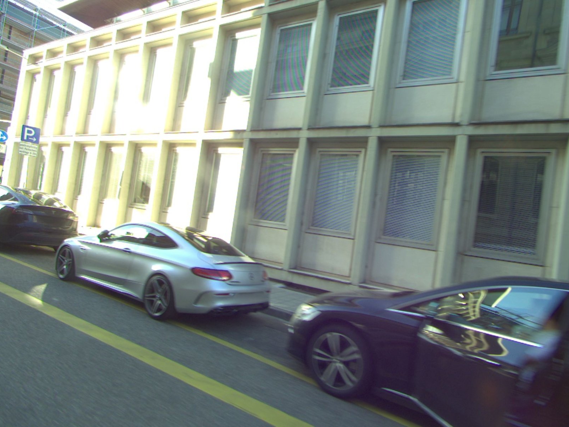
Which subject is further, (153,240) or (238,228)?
(238,228)

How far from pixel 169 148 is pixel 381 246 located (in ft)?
27.5

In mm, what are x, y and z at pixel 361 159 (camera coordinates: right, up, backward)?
(1971, 1319, -8916)

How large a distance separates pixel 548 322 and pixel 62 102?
19.9 m

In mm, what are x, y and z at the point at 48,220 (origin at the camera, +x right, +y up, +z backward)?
(-6041, -168, -9092)

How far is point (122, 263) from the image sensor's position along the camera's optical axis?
18.9ft

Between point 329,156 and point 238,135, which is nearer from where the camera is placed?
point 329,156

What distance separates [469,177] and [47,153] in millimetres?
21084

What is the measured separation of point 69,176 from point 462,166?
15551 mm

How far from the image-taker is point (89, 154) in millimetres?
15549

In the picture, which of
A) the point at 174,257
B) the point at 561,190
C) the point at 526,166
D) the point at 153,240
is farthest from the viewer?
the point at 526,166

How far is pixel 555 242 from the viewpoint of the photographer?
22.0 feet

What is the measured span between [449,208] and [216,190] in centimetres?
703

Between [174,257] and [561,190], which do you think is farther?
[561,190]

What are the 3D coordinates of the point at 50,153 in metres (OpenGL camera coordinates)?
(-10.94, 2.69, -16.67)

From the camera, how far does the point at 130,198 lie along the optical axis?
13629 millimetres

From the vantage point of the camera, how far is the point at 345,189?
9.12 meters

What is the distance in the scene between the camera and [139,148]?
13.7m

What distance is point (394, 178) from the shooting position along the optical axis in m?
8.49

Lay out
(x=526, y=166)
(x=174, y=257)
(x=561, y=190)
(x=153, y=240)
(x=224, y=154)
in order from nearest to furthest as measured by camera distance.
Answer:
(x=174, y=257)
(x=153, y=240)
(x=561, y=190)
(x=526, y=166)
(x=224, y=154)

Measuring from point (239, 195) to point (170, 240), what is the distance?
4.90m

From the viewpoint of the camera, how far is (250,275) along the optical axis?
5406 mm

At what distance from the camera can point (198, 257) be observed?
17.2ft
